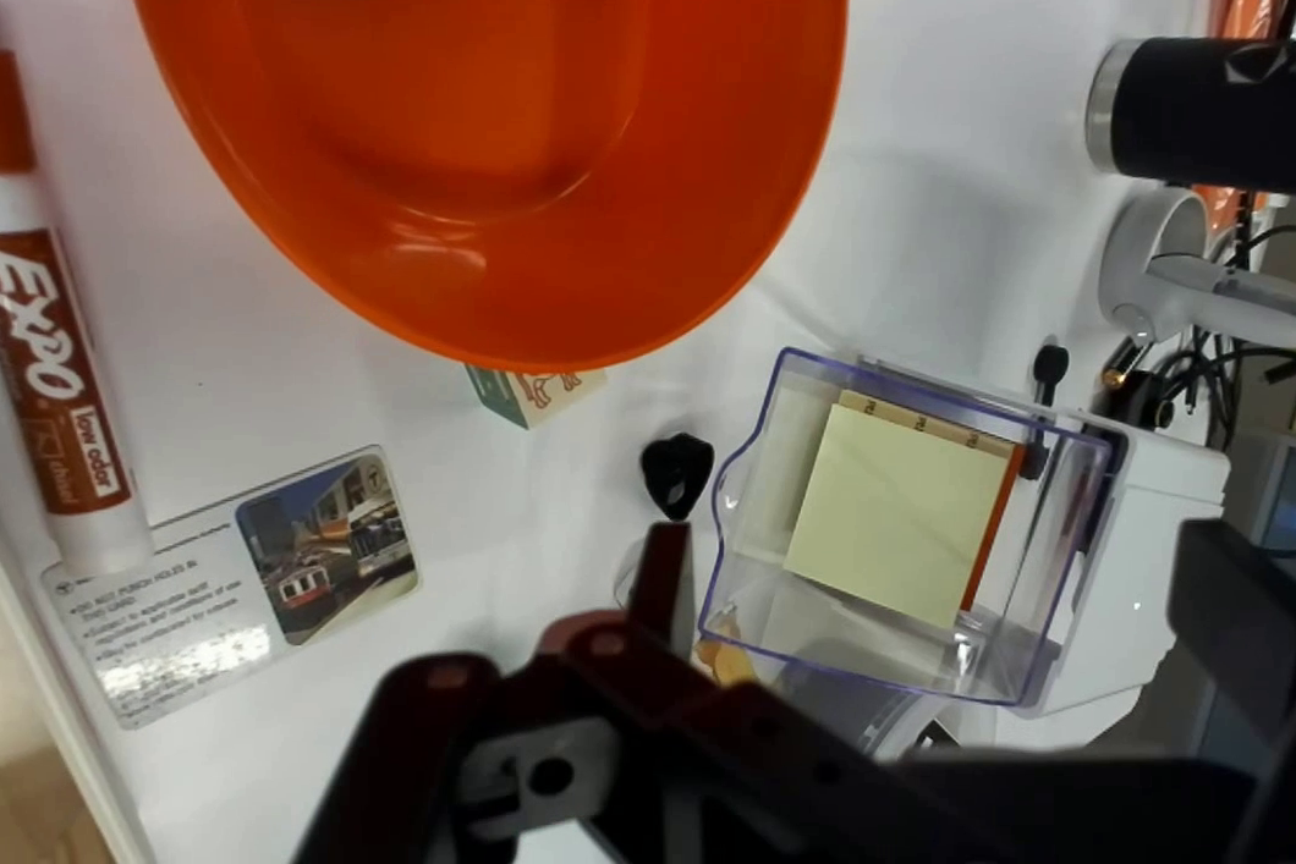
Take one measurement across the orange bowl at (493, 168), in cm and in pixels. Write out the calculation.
Real size ≈ 15.5 cm
Edges: (219, 179), (812, 179)
Size in the image = 812 − 219 = 593 px
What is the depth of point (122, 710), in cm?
24.7
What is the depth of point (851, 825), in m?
0.076
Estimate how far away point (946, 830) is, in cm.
7.4
